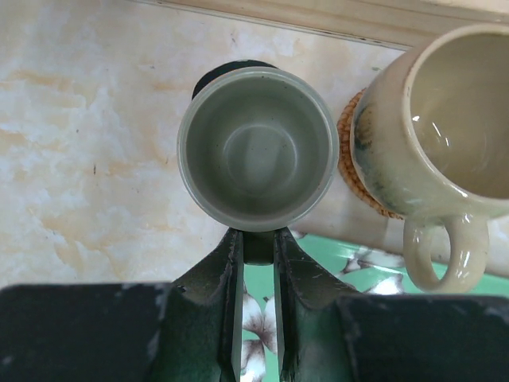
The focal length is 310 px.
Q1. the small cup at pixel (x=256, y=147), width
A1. 6cm.

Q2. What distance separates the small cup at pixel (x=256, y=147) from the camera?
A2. 14cm.

